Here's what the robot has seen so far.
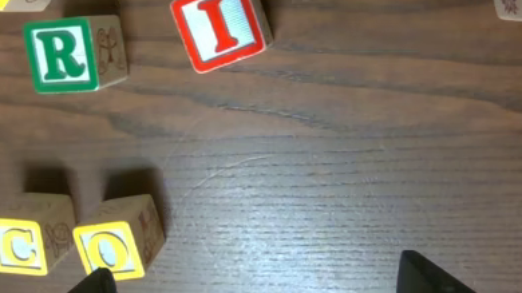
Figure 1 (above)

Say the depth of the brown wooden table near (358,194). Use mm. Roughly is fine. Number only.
208
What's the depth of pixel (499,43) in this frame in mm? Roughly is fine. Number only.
180
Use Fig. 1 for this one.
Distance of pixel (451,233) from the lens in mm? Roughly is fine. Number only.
208
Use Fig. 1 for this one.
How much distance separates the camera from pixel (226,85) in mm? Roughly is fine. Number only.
200
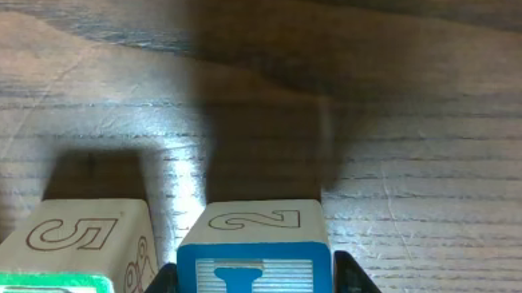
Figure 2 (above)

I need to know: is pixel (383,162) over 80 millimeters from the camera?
Yes
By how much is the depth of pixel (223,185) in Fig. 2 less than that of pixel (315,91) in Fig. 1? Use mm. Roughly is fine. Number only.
84
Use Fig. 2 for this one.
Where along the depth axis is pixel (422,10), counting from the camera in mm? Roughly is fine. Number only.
94
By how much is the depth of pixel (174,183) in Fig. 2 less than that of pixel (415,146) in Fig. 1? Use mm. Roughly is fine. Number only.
86
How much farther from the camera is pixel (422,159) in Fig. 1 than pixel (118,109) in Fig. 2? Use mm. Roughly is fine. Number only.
95
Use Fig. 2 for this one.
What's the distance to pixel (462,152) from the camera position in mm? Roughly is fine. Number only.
107
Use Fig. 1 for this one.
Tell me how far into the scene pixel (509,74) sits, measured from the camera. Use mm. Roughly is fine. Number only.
183
